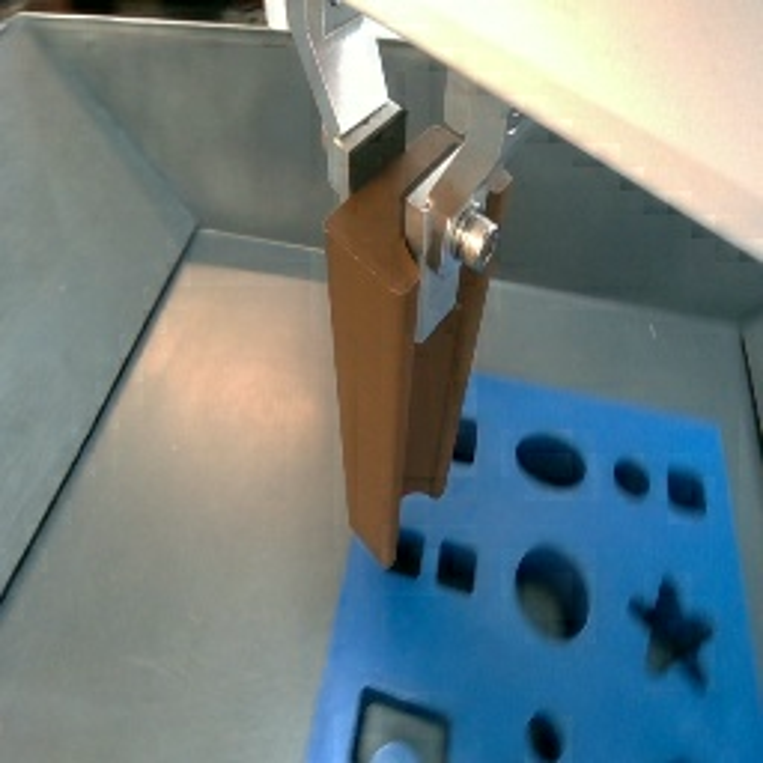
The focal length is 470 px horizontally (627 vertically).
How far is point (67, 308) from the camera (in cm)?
40.1
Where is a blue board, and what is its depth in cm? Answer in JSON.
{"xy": [520, 615], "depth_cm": 26.7}
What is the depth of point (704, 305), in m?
0.41
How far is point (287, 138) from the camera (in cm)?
43.2
